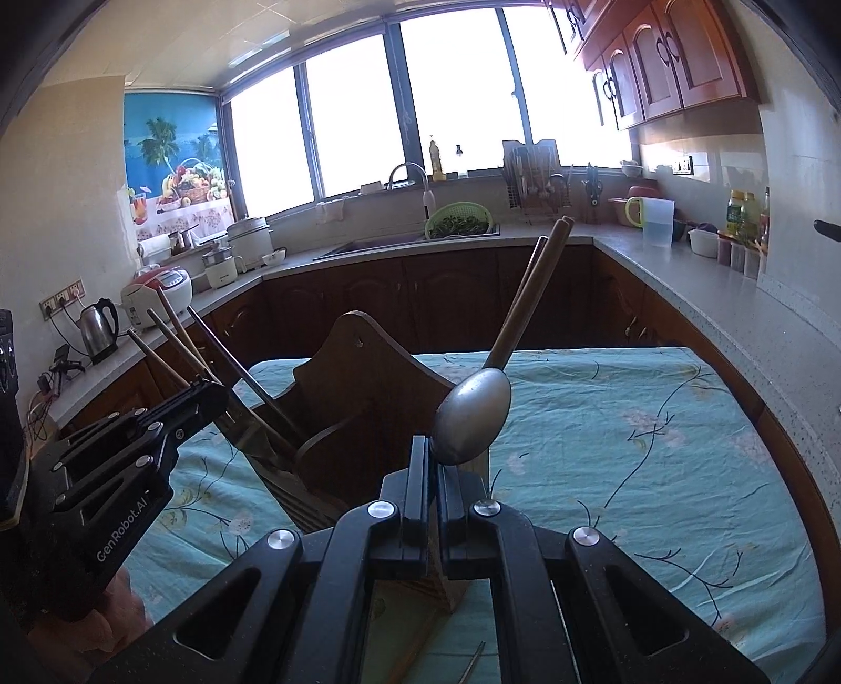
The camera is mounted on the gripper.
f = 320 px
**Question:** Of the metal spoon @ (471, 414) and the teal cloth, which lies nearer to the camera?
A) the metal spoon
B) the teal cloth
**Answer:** A

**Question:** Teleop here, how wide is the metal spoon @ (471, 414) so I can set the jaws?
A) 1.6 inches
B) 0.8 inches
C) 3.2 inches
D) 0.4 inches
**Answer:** B

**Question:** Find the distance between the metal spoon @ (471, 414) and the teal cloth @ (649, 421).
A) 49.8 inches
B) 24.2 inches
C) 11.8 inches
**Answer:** C

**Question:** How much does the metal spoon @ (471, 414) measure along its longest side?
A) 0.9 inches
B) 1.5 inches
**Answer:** B

